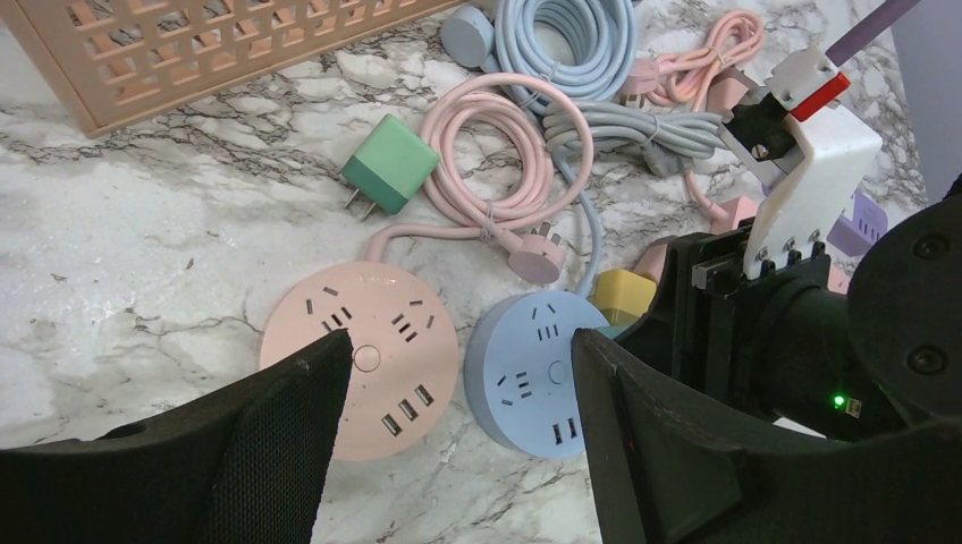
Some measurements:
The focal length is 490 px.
If I nudge the teal plug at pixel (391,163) horizontally to increase its separation from the gripper, does it move right or left? left
Plotting raw top-origin pixel (x, y) centers on a standard y-up chart, which point sits nearer the chart's bottom, the teal plug or the round blue power strip? the teal plug
